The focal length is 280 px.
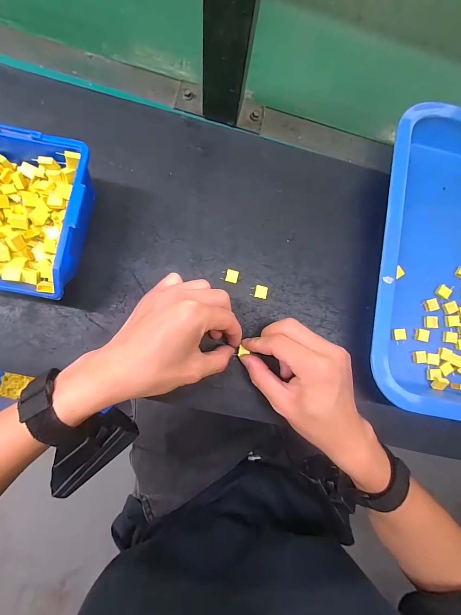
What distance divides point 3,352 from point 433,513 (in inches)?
17.85

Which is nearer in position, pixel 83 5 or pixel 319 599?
pixel 319 599

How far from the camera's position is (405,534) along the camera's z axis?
11.19 inches

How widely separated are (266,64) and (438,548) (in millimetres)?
584

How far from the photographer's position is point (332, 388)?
0.768ft

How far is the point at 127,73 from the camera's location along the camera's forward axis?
323 mm

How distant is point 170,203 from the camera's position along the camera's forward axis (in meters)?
0.308

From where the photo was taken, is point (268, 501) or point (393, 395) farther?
point (268, 501)

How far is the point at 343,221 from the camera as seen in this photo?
1.083ft

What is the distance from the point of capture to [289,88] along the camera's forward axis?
361 millimetres

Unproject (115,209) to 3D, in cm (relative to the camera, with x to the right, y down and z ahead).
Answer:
(-12.3, -10.5, 30.1)

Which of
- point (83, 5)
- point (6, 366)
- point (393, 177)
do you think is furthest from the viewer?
point (83, 5)

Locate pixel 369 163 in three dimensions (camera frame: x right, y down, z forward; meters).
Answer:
(0.167, -0.173, 0.338)

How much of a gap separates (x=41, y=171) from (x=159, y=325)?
0.189 metres

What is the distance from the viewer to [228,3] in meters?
0.208

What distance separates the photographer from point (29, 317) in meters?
0.277

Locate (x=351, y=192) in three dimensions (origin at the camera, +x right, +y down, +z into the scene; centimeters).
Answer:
(14.6, -13.8, 33.8)

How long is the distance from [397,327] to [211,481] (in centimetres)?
33.7

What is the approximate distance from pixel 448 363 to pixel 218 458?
32.9 cm

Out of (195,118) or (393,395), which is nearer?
(393,395)

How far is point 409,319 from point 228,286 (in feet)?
0.690

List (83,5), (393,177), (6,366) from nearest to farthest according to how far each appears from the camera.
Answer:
(6,366)
(393,177)
(83,5)

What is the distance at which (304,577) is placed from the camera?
0.297 m
